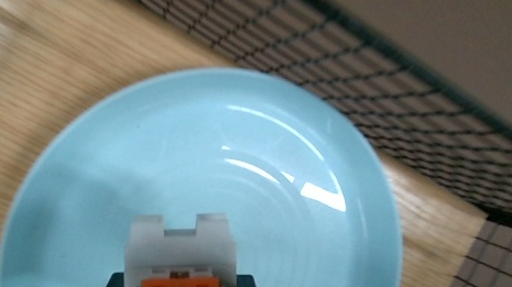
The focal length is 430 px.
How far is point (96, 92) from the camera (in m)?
0.187
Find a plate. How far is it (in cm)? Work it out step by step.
Position in the image: (241, 144)
Edge pixels: (12, 206), (394, 207)
Span in pixels = sqrt((394 - 12)**2 + (207 - 206)**2) = 382 px
True span ~ 17.5 cm
Depth = focal length * true span / span in pixels = 430 * 17.5 / 382 = 19.7 cm
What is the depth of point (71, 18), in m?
0.182
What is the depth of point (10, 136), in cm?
18.2
